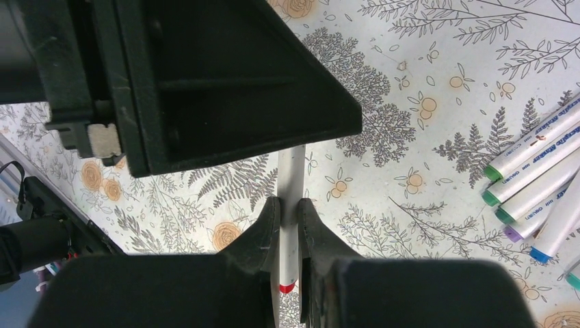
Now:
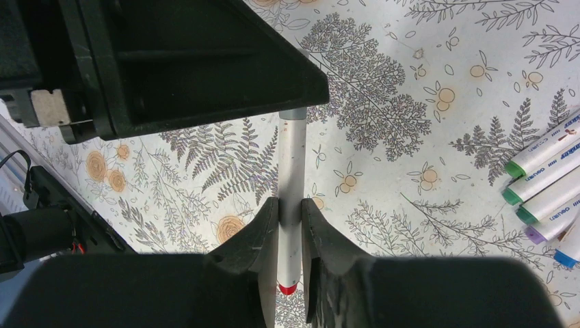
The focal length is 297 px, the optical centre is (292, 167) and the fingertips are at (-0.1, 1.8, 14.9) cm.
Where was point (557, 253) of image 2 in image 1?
[533, 250]
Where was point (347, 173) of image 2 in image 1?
[337, 178]
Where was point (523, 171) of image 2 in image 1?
[500, 175]
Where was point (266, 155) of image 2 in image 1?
[260, 163]
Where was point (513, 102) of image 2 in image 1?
[489, 111]
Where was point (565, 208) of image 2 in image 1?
[539, 207]
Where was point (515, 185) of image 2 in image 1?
[493, 187]
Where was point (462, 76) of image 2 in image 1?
[443, 87]
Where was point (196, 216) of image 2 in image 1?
[192, 223]
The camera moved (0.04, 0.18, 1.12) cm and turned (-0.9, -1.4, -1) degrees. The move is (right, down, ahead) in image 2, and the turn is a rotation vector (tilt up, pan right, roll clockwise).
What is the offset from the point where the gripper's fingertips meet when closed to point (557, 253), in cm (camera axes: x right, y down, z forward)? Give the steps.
Same point in image 1: (533, 250)
Lens distortion: small
Without the rotation = (533, 250) rotated by (0.9, 1.4, 1) degrees = (543, 251)
Shift in x = 543 - 557 = -14 px
Pixels from centre = 543 - 292 = 251 px
Depth = (focal length · move right - pixels from centre · move ahead) / shift = (297 · 0.04 - 251 · 1.12) / (-14) = (11.88 - 281.12) / (-14) = -269.24 / (-14) = 19.2 cm
Right of the camera ≈ 17.4 cm
Down from the camera ≈ 5.6 cm
From the fingertips = (right, down, depth) - fingertips = (17.4, 5.6, 19.2) - (-0.1, 1.8, 14.9) = (17.5, 3.8, 4.3) cm
Between the fingers? no
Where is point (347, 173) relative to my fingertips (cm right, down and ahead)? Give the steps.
Same point in image 1: (337, 178)
Lens distortion: small
Without the rotation = (337, 178) rotated by (0.9, 1.4, 1) degrees = (344, 174)
Shift in x = 344 - 347 = -3 px, too small to triangulate
Depth ≈ 24.8 cm
Right of the camera = (x - centre x) · depth / focal length = (347 - 292) · 24.8 / 297 = 4.6 cm
Down from the camera = (y - centre y) · depth / focal length = (173 - 167) · 24.8 / 297 = 0.5 cm
From the fingertips = (right, down, depth) - fingertips = (4.6, 0.5, 24.8) - (-0.1, 1.8, 14.9) = (4.7, -1.3, 9.9) cm
Between the fingers? no
